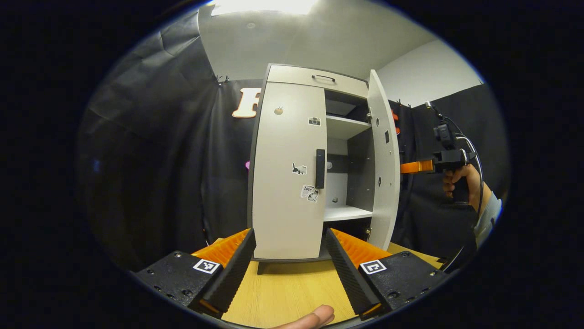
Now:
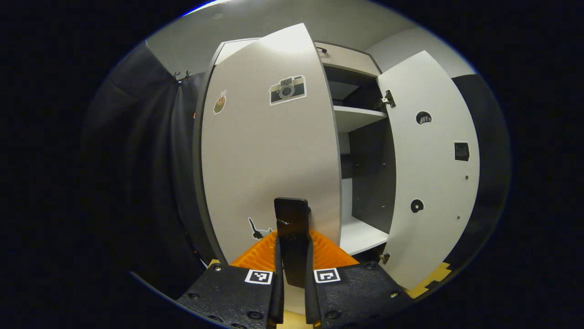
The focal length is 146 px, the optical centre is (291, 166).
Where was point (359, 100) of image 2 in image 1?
[356, 115]
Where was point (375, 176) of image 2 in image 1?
[362, 168]
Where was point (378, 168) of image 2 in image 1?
[364, 162]
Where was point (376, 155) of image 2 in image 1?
[363, 153]
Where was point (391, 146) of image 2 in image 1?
[372, 145]
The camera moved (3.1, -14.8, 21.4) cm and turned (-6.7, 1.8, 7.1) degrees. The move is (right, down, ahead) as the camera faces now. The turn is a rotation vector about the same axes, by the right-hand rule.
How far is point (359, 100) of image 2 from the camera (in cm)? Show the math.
Match in image 1: (356, 115)
Lens distortion: too large to triangulate
Estimated depth ≈ 44.2 cm
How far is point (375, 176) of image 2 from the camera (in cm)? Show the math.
Match in image 1: (362, 168)
Lens distortion: too large to triangulate
Estimated depth ≈ 44.5 cm
